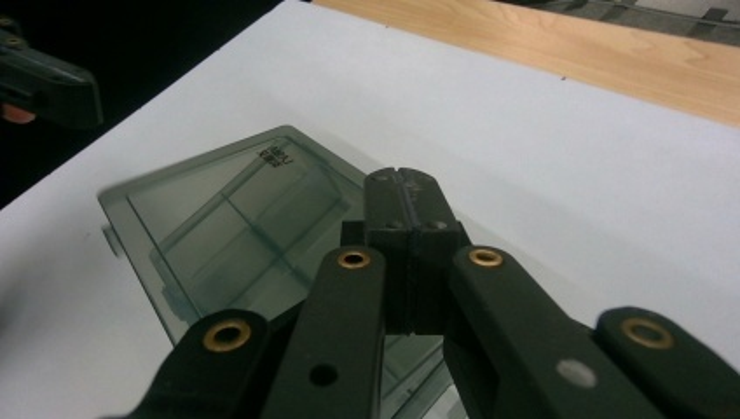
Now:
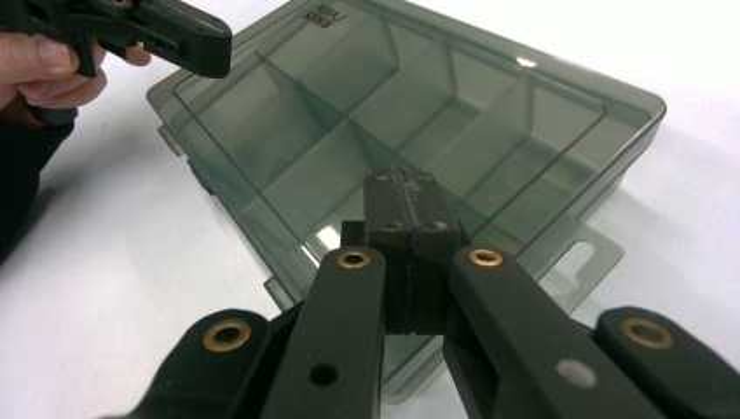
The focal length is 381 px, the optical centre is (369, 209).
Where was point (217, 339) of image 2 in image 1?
on the gripper
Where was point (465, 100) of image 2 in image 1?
hidden
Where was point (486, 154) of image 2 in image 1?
hidden
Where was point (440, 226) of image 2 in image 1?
on the gripper
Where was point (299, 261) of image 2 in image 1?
hidden
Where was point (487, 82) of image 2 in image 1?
hidden
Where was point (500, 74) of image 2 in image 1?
hidden
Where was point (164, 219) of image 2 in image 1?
[140, 336]
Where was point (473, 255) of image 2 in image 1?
on the gripper
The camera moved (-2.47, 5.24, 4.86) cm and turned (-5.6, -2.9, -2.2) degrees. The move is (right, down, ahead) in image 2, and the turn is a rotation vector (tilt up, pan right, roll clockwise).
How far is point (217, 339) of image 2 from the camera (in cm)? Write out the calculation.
In image 1: it moves with the camera, so can't triangulate
Estimated depth ~ 5.8 cm
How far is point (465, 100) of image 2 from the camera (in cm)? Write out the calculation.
In image 1: hidden, so can't triangulate
Estimated depth ~ 21.0 cm
